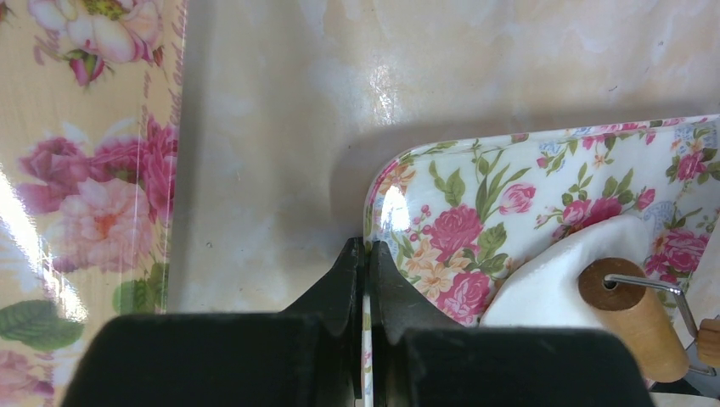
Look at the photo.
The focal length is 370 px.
To bring the tool in line with the white floral tray located at column 473, row 203, nudge it right.
The horizontal offset in the image from the tool tip to the yellow floral tray located at column 91, row 63 is 2.9 inches left.
The gripper's remaining advance to be level with the yellow floral tray located at column 91, row 63 is 0.4 inches.
To be level with the white floral tray located at column 473, row 203, the gripper must still advance 0.8 inches.
